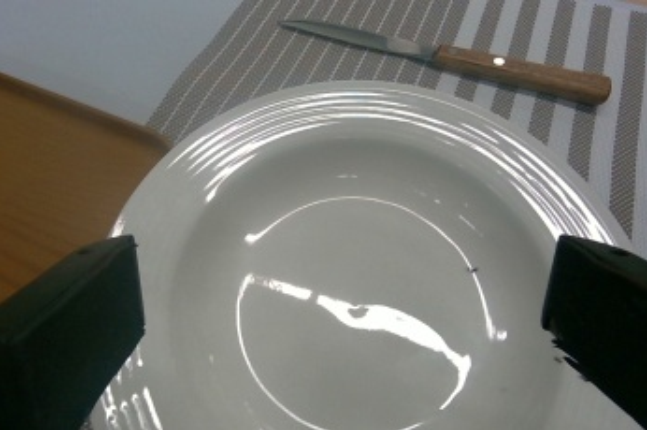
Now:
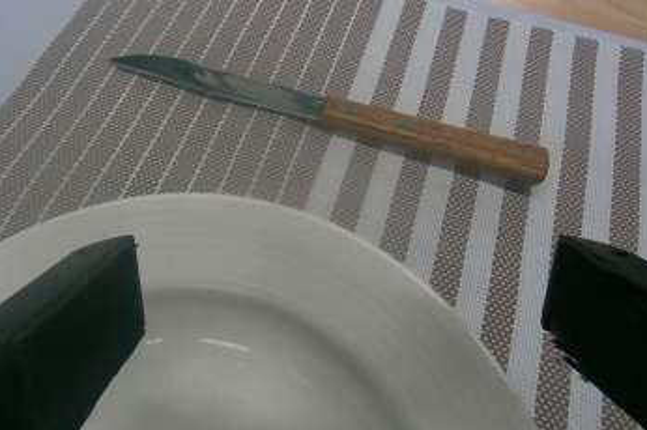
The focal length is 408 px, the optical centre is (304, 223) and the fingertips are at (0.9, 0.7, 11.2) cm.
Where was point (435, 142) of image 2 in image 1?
[522, 73]
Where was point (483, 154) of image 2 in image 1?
[559, 80]
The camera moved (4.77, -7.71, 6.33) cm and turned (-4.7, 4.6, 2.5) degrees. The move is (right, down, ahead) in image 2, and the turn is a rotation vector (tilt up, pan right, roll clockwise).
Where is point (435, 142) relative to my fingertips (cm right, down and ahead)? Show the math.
In image 1: (522, 73)
Lens distortion: small
With the camera's turn undone = (522, 73) rotated by (4.7, -4.6, -2.5) degrees = (481, 32)
Shift in y = 32 − 142 = -110 px
Pixels from centre = 32 − 223 = -191 px
Depth = (focal length × move down − pixels from centre × move ahead) ÷ shift = (408 × (-7.71) − (-191) × 6.33) ÷ (-110) = (-3145.68 − (-1209.03)) ÷ (-110) = -1936.65 ÷ (-110) = 17.6 cm
Right of the camera = (x − centre x) × depth ÷ focal length = (435 − 304) × 17.6 ÷ 408 = 5.7 cm
Down from the camera = (y − centre y) × depth ÷ focal length = (142 − 223) × 17.6 ÷ 408 = -3.5 cm
From the fingertips = (right, down, depth) − fingertips = (5.7, -3.5, 17.6) − (0.9, 0.7, 11.2) = (4.8, -4.2, 6.4) cm
Would the fingertips close on that exact spot? no
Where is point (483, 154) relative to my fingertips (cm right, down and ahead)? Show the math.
In image 1: (559, 80)
Lens distortion: small
With the camera's turn undone = (559, 80) rotated by (4.7, -4.6, -2.5) degrees = (516, 38)
Shift in y = 38 − 154 = -116 px
Pixels from centre = 38 − 223 = -185 px
Depth = (focal length × move down − pixels from centre × move ahead) ÷ shift = (408 × (-7.71) − (-185) × 6.33) ÷ (-116) = (-3145.68 − (-1171.05)) ÷ (-116) = -1974.63 ÷ (-116) = 17.0 cm
Right of the camera = (x − centre x) × depth ÷ focal length = (483 − 304) × 17.0 ÷ 408 = 7.5 cm
Down from the camera = (y − centre y) × depth ÷ focal length = (154 − 223) × 17.0 ÷ 408 = -2.9 cm
From the fingertips = (right, down, depth) − fingertips = (7.5, -2.9, 17.0) − (0.9, 0.7, 11.2) = (6.6, -3.6, 5.8) cm
Would the fingertips close on that exact spot? no
